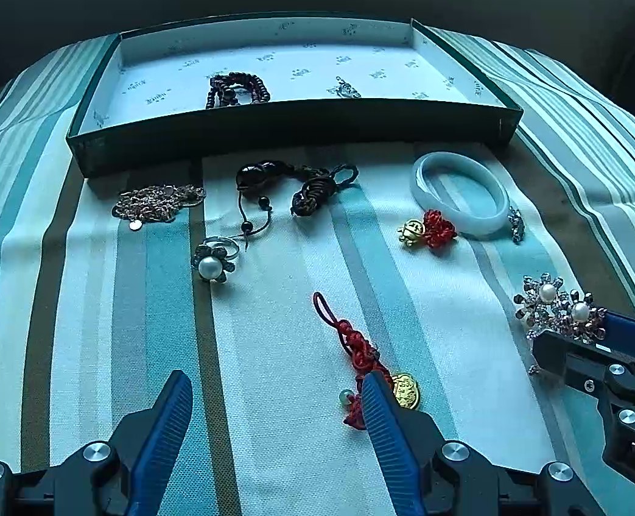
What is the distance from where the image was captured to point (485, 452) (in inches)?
5.28

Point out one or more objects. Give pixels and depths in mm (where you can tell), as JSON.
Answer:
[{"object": "gold ingot", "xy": [366, 362]}, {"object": "dark beaded bracelet", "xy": [237, 89]}, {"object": "shallow dark green tray", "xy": [290, 128], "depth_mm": 227}]

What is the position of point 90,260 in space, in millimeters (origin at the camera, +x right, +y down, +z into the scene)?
(-120, -1, 173)

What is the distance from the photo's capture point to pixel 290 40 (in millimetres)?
359

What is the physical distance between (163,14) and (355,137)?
2.064 feet

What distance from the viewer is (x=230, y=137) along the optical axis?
0.725ft

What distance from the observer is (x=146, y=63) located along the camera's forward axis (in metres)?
0.32

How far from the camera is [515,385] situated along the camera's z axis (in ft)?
0.51

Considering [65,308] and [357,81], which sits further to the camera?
[357,81]

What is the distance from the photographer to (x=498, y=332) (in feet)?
0.56

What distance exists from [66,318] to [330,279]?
132mm

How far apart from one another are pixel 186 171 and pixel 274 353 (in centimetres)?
13.1

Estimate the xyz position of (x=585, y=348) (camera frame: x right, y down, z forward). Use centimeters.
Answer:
(11.4, 3.4, 12.4)

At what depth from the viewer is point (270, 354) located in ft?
0.50

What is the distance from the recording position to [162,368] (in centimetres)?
14.4

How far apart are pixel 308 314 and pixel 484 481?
0.369 ft

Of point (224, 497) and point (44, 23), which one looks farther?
point (44, 23)

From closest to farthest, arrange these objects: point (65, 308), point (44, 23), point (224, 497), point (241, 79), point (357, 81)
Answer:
point (224, 497)
point (65, 308)
point (241, 79)
point (357, 81)
point (44, 23)
